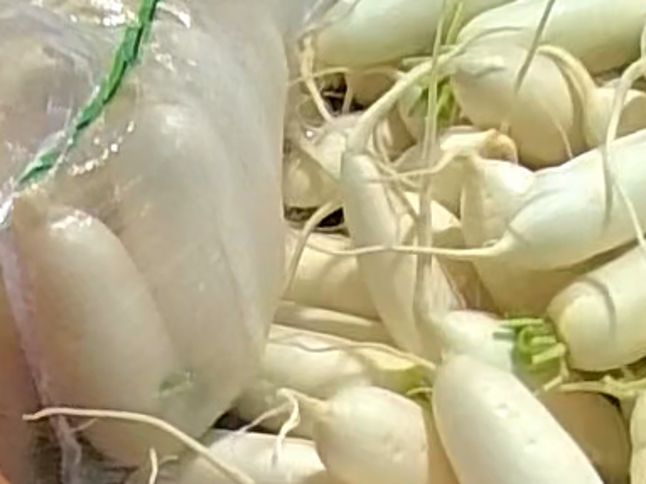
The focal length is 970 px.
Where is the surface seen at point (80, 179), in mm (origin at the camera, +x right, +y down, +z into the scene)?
(-109, -27, 425)

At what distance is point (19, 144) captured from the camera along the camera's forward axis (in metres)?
0.452

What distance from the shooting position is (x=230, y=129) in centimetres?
48.8

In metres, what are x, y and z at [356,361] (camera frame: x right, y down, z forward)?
(0.019, 0.072, 0.573)

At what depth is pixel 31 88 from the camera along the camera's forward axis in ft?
1.484

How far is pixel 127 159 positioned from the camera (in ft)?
1.439

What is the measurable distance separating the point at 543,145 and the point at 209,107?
25.9 centimetres

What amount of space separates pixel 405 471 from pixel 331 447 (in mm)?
39

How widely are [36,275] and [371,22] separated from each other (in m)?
0.364

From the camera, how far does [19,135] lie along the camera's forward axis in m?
0.450

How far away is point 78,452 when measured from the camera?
19.64 inches

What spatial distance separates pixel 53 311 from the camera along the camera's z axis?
440mm

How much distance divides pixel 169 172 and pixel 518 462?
8.53 inches

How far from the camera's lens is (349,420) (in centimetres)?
48.2

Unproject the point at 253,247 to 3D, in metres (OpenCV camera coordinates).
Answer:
(-0.039, 0.003, 0.523)

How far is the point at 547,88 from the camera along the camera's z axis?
2.083 feet
